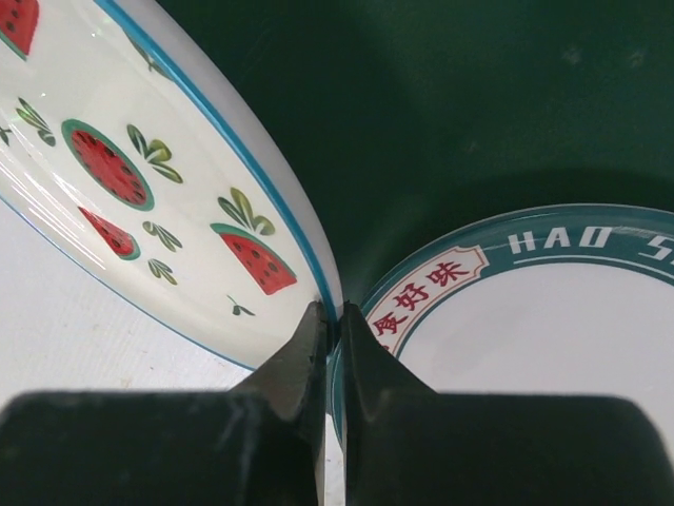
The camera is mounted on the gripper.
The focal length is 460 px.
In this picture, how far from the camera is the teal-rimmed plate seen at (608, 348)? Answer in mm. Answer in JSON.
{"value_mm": 190}
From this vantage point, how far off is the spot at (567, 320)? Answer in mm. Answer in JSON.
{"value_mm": 189}
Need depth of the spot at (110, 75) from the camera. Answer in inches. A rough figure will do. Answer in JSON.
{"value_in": 6}
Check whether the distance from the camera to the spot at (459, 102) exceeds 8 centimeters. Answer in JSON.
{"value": true}
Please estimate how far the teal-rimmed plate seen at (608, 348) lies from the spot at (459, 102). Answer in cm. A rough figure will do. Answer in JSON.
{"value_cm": 12}
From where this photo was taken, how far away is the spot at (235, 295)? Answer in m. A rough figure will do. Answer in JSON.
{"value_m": 0.19}
